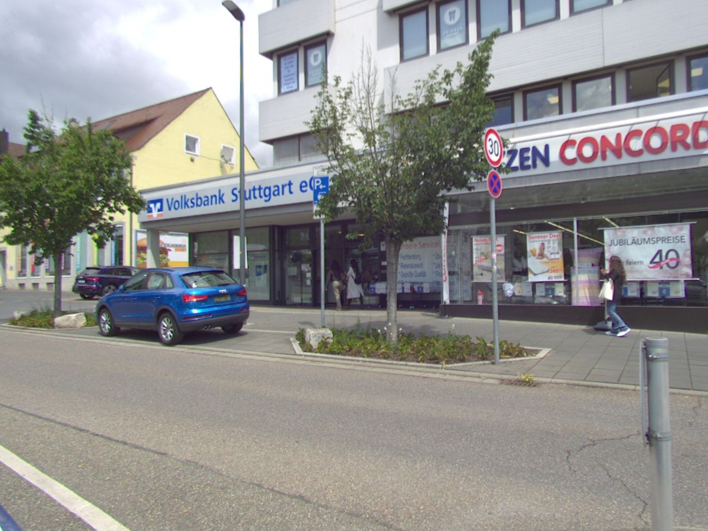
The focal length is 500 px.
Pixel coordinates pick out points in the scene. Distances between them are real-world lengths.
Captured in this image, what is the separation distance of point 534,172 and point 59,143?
13.0 m

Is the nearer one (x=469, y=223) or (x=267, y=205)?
(x=469, y=223)

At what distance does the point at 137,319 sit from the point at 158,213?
9.33m

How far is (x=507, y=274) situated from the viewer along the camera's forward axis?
41.0ft

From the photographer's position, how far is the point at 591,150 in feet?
36.0

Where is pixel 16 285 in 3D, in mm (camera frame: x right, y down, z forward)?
(-23017, 1292, 35667)

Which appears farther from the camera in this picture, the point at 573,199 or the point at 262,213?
the point at 262,213

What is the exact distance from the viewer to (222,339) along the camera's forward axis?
11.6 m

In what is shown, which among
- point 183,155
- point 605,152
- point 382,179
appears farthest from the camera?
point 183,155

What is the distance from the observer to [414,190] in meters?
9.15

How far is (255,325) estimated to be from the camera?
44.7ft

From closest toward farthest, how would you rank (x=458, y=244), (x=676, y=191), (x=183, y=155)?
(x=676, y=191), (x=458, y=244), (x=183, y=155)

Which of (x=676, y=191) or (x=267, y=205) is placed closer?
(x=676, y=191)

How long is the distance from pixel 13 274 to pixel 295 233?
26274 mm

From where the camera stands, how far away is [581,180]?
11.1 metres

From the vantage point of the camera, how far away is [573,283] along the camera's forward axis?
1182 centimetres

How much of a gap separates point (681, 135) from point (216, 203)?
46.0 feet

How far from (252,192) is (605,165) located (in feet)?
35.4

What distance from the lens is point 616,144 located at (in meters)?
10.7

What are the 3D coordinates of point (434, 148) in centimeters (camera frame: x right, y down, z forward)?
(129, -182, 791)

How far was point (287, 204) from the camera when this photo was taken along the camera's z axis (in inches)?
626

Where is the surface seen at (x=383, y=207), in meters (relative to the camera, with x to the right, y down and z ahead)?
(0.51, -0.96, 8.53)

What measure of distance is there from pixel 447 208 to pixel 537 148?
14.3ft
